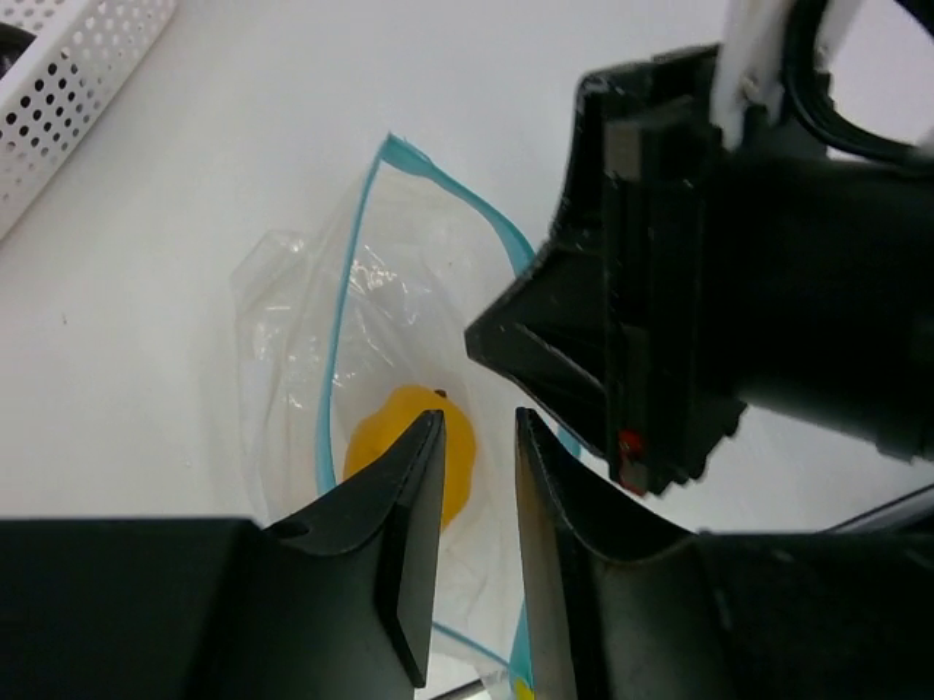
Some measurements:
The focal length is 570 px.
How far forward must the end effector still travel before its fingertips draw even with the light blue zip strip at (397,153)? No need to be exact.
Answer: 27cm
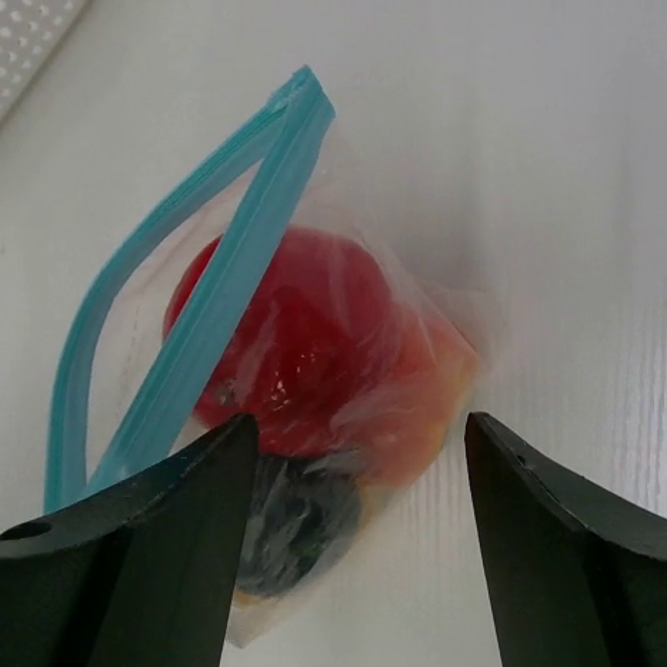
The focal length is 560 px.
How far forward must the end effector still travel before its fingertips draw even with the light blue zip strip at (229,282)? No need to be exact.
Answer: 2cm
